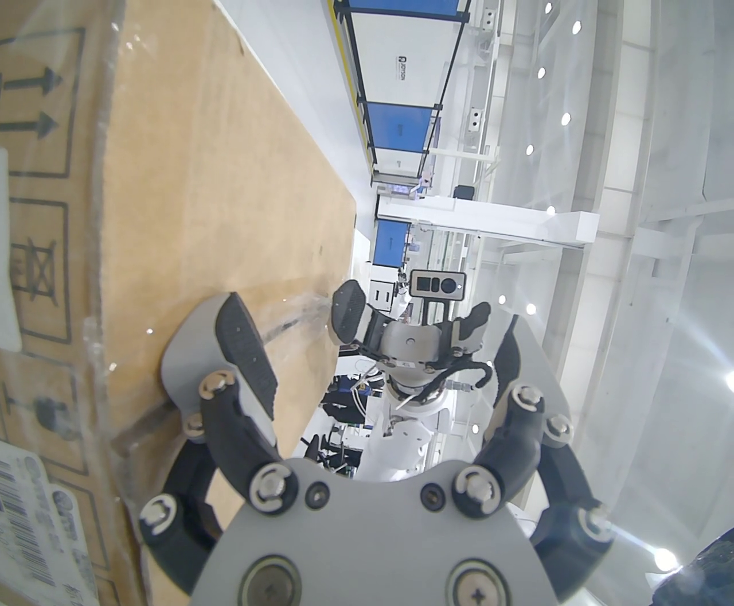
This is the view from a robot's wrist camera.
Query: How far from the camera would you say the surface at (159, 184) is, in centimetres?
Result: 6.9cm
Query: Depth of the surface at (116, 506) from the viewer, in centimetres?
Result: 6.9cm
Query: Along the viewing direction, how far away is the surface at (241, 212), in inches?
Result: 4.3in
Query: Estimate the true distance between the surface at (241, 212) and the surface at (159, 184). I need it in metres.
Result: 0.042m
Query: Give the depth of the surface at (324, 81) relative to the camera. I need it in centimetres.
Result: 230.3cm
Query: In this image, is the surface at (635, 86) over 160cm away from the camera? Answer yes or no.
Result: yes
